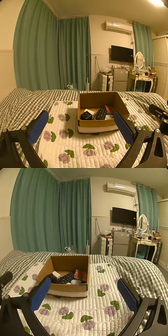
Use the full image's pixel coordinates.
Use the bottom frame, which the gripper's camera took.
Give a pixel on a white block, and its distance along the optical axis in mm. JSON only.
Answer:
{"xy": [56, 274], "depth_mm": 378}

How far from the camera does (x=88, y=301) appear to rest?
296mm

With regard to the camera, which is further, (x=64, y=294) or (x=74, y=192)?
(x=74, y=192)

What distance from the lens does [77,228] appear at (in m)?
2.163

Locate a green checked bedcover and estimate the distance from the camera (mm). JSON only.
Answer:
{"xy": [133, 270], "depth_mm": 338}

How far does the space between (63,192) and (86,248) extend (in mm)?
1877

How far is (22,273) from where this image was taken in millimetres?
359

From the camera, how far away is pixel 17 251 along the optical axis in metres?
0.694

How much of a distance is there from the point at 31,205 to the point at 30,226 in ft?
1.300

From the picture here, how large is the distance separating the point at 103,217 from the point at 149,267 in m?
1.961

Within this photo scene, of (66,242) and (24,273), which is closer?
(24,273)

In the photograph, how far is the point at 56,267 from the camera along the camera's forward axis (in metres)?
0.460

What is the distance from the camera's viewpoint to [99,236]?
6.906ft

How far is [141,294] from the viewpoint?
0.191 ft

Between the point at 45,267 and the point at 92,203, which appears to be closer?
the point at 45,267

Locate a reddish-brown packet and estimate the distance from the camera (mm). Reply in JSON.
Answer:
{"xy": [77, 274], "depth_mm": 401}

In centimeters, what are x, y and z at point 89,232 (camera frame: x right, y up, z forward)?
(15.5, 54.2, 216.2)

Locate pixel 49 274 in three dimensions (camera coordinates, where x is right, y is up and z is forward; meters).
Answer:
(-0.170, -0.111, 0.357)

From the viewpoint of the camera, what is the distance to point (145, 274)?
0.897ft

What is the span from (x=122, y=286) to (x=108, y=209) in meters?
2.225
